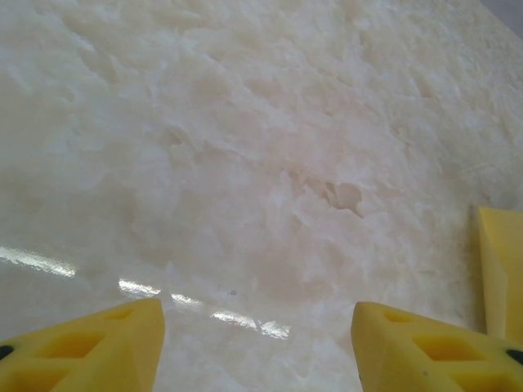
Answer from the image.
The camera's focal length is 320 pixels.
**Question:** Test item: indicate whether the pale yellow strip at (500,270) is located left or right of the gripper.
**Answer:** Right

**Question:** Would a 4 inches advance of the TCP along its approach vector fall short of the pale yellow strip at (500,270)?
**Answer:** Yes

